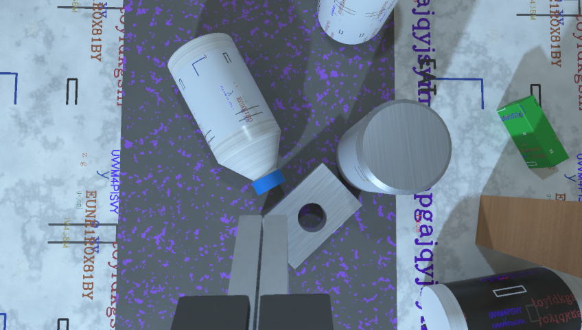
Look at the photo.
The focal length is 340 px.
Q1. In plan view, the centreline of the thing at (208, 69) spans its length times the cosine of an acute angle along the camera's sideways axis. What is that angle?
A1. roughly 62°

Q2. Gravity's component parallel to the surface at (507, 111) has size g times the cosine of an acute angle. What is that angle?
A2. roughly 0°

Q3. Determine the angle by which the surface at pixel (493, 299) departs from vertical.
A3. roughly 48°

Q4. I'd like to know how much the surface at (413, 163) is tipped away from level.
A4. roughly 0°

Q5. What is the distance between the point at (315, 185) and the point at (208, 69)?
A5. roughly 146 millimeters

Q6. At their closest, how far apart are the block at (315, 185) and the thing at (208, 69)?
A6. roughly 12 millimeters

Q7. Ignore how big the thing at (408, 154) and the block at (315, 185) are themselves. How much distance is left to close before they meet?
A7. roughly 8 millimeters

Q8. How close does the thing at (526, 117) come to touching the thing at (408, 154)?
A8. roughly 112 millimeters

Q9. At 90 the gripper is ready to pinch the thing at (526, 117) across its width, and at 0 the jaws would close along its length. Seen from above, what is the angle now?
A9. roughly 63°

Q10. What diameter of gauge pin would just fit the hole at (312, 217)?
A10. roughly 29 millimeters

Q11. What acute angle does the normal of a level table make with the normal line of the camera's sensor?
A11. roughly 3°

